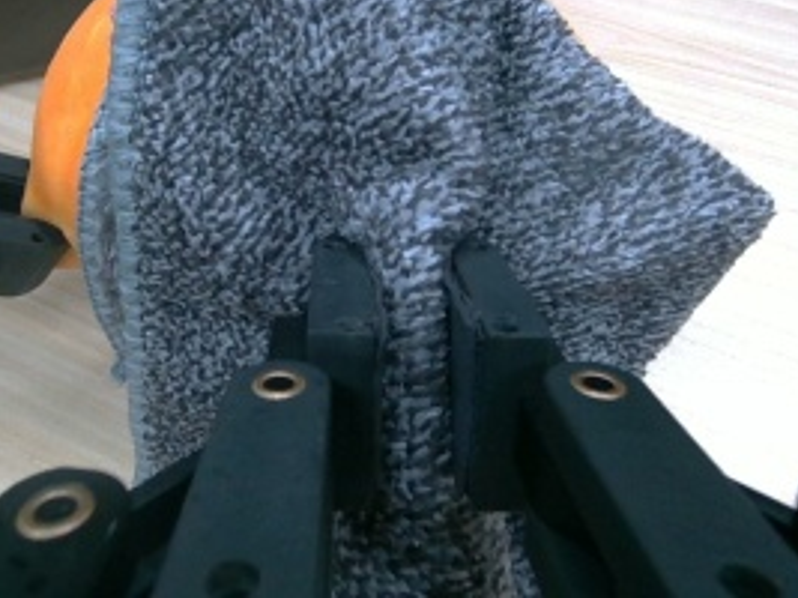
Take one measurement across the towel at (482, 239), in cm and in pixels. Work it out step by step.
Real span ≈ 11.0 cm
Endpoints: (82, 239), (754, 239)
Span in pixels = 754 - 82 = 672 px
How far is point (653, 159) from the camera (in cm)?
11.1
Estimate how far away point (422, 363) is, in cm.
8.8
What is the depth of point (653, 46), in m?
0.273
